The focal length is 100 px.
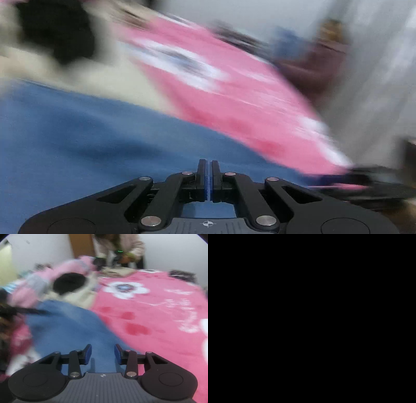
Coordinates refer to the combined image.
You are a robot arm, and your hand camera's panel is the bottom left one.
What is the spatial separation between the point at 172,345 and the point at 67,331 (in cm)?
28.9

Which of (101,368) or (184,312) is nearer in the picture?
(101,368)

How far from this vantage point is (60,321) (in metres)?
0.306

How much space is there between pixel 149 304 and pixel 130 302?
0.249ft

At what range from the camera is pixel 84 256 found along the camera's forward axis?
3.311 feet

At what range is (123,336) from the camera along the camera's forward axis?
251 millimetres

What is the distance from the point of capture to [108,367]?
0.576 feet

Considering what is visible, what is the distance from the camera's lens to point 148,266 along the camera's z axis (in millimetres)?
1258

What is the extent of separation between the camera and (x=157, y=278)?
0.571 metres

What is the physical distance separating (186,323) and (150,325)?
130 millimetres

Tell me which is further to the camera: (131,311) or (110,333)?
(131,311)

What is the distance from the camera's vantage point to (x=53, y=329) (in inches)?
11.13

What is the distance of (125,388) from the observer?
45 mm

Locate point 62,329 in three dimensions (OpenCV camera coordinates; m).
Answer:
(-0.126, 0.021, 0.279)

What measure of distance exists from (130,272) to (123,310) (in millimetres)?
500

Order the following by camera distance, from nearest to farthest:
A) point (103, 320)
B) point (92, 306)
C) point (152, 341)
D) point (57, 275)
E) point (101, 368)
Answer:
point (101, 368), point (152, 341), point (103, 320), point (92, 306), point (57, 275)

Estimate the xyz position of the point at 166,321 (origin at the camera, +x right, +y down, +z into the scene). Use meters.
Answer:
(0.193, -0.005, 0.253)

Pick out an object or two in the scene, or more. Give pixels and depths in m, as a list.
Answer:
- black garment (68,284): 0.455 m
- pink bedcover (149,318): 0.282 m
